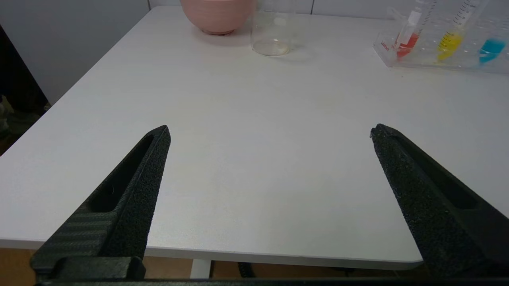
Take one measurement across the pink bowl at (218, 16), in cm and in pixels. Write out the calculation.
True size ≈ 11.3 cm
Edge pixels: (187, 17), (247, 17)
Apparent size = 247 − 187 = 60 px
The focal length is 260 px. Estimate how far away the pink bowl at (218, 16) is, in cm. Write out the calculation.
Distance from the camera = focal length × true size ÷ apparent size = 260 × 11.3 ÷ 60 = 49.0 cm
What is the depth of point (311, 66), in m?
0.43
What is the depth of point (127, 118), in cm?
31.9
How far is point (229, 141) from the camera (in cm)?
29.7
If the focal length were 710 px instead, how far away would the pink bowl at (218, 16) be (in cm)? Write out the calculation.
Distance from the camera = focal length × true size ÷ apparent size = 710 × 11.3 ÷ 60 = 133.7 cm
